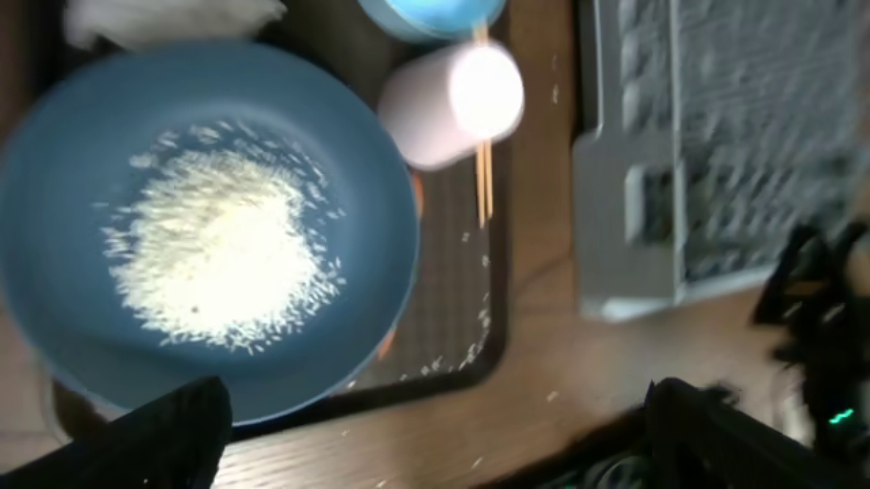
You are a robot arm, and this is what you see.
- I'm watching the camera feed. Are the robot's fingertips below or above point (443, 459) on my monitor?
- above
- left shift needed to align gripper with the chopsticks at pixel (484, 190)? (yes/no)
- no
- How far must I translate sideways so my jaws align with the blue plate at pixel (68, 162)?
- 18.5 centimetres to the left
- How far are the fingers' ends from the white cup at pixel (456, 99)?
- ~19.8 centimetres
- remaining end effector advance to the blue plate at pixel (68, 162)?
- ~14.5 centimetres
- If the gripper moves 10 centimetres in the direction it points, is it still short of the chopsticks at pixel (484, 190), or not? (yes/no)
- yes
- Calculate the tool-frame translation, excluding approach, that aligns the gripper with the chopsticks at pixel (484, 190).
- 3.8 centimetres to the right; 4.7 centimetres down
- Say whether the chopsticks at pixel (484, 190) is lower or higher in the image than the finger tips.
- higher
